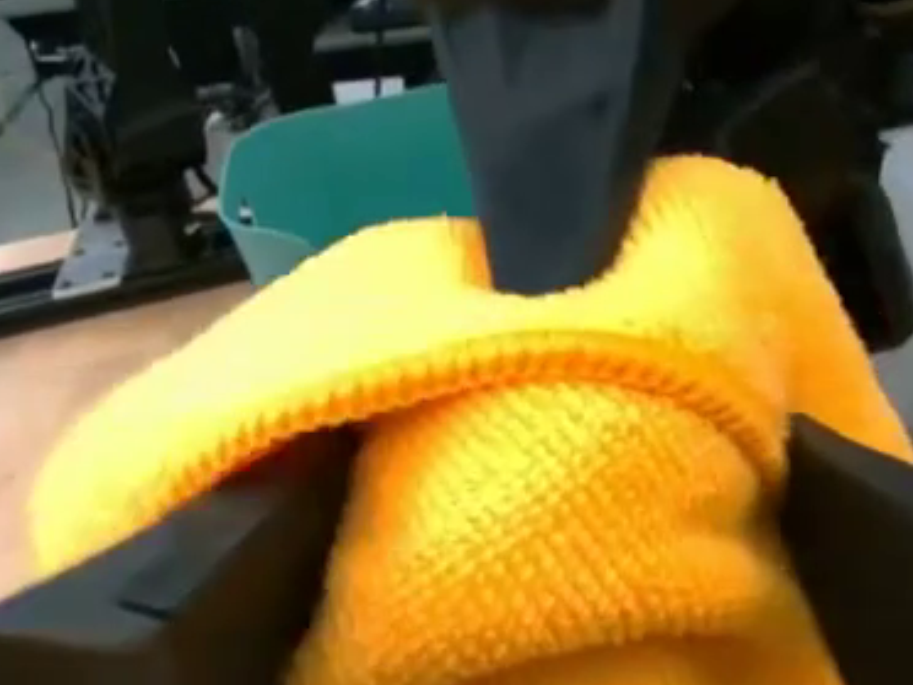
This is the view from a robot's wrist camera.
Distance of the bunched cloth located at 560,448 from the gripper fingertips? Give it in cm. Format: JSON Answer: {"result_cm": 3.1}
